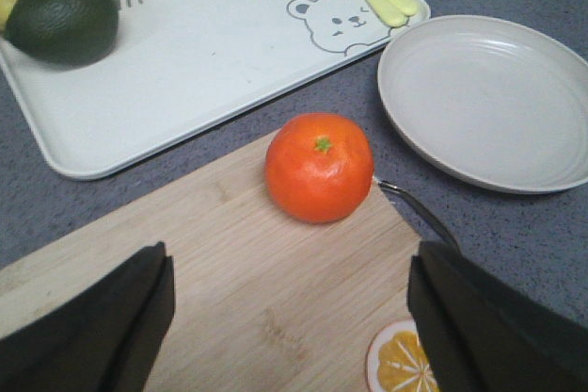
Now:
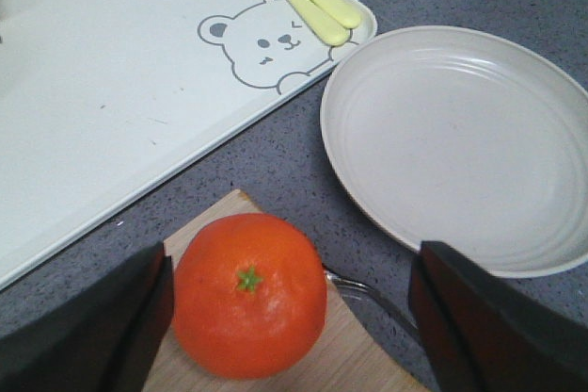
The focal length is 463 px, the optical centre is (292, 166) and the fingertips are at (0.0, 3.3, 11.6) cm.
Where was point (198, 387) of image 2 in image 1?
[278, 228]
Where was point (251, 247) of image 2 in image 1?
[326, 126]
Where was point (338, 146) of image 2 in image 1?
[390, 96]
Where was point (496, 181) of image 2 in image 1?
[516, 133]
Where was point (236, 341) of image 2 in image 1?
[312, 180]
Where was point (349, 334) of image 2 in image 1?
[385, 213]
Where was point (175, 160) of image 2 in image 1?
[264, 92]
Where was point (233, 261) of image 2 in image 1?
[313, 133]
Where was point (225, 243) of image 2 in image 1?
[308, 124]
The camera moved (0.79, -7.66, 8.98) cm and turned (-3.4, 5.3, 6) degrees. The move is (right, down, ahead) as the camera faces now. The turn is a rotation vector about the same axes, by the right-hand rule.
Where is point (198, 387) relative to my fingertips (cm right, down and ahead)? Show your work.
In image 1: (278, 228)
Lens distortion: small
With the camera's turn undone = (278, 228) rotated by (3.4, -5.3, -6) degrees = (240, 204)
Parallax in y = 204 - 387 = -183 px
Pixels from centre = 204 - 166 = 38 px
Depth = (focal length * move down - pixels from centre * move ahead) / parallax = (463 * (-7.66) - 38 * 8.98) / (-183) = (-3546.58 - 341.24) / (-183) = -3887.82 / (-183) = 21.2 cm
Right of the camera = (x - centre x) * depth / focal length = (198 - 292) * 21.2 / 463 = -4.3 cm
Down from the camera = (y - centre y) * depth / focal length = (387 - 166) * 21.2 / 463 = 10.1 cm
Offset = (right, down, depth) - fingertips = (-4.3, 10.1, 21.2) - (0.0, 3.3, 11.6) = (-4.3, 6.8, 9.6) cm
Between the fingers? no
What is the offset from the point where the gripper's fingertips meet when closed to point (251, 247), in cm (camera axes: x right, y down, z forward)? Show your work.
In image 1: (326, 126)
Lens distortion: small
With the camera's turn undone = (326, 126) rotated by (3.4, -5.3, -6) degrees = (277, 97)
Parallax in y = 97 - 247 = -150 px
Pixels from centre = 97 - 166 = -69 px
Depth = (focal length * move down - pixels from centre * move ahead) / parallax = (463 * (-7.66) - (-69) * 8.98) / (-150) = (-3546.58 - (-619.62)) / (-150) = -2926.96 / (-150) = 19.5 cm
Right of the camera = (x - centre x) * depth / focal length = (251 - 292) * 19.5 / 463 = -1.7 cm
Down from the camera = (y - centre y) * depth / focal length = (247 - 166) * 19.5 / 463 = 3.4 cm
Offset = (right, down, depth) - fingertips = (-1.7, 3.4, 19.5) - (0.0, 3.3, 11.6) = (-1.7, 0.1, 7.9) cm
Between the fingers? no
